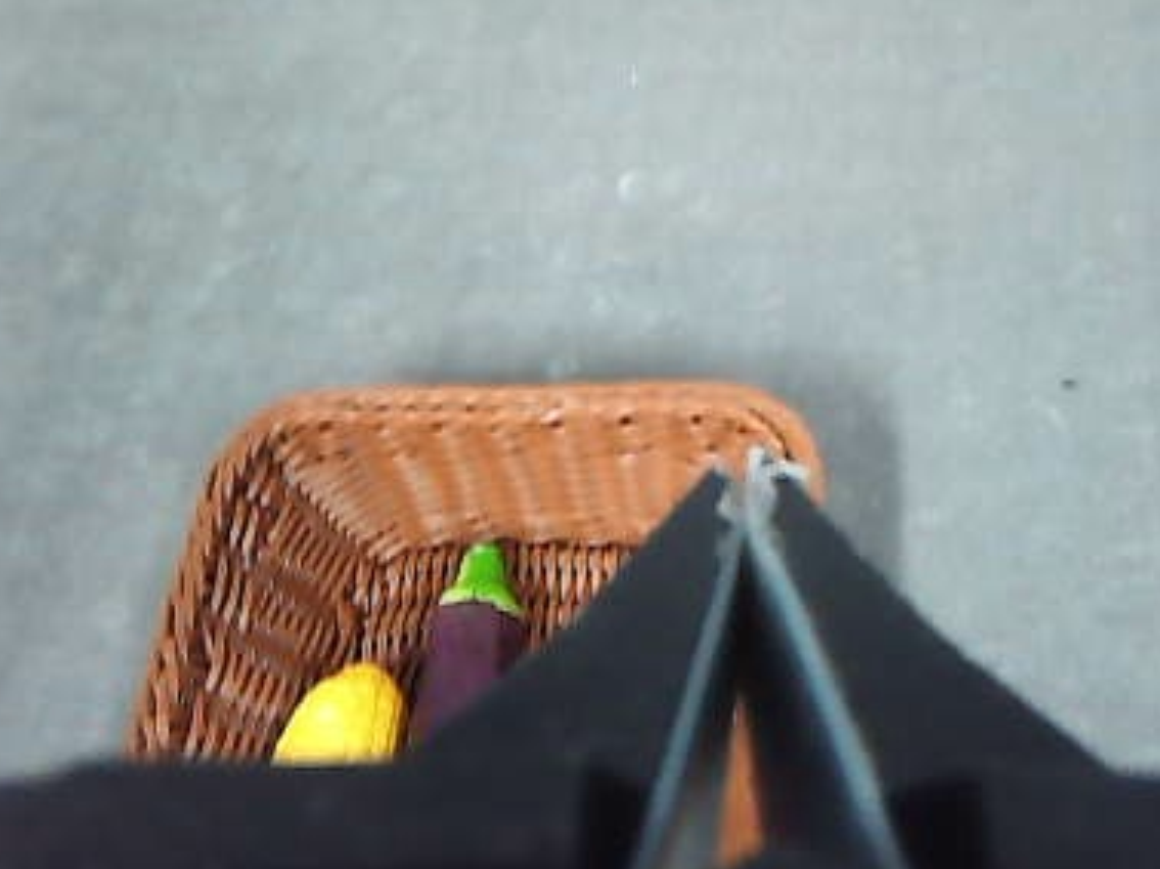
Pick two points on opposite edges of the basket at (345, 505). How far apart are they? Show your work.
Actual span ≈ 18.3 cm
Opposite edges: (160, 626), (735, 385)
Span in the image = √((735 − 160)² + (626 − 385)²) = 623 px
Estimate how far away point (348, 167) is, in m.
0.579
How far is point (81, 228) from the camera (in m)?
0.577
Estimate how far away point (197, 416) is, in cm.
52.0
